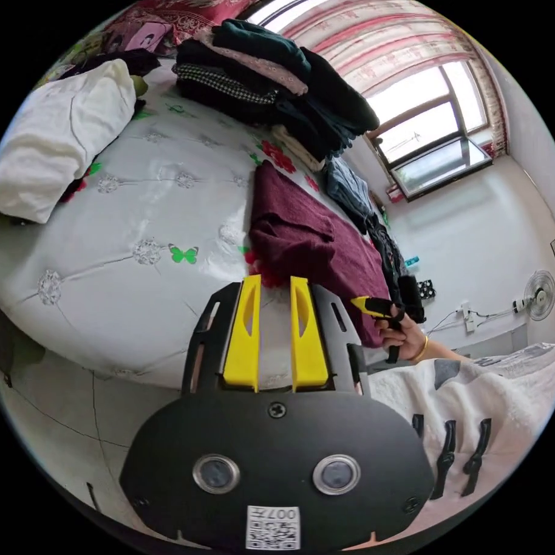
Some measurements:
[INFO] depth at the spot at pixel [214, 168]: 0.326 m
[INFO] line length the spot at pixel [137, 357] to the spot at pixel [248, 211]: 0.333 m
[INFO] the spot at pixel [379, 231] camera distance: 1.291 m
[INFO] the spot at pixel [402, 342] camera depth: 0.282 m
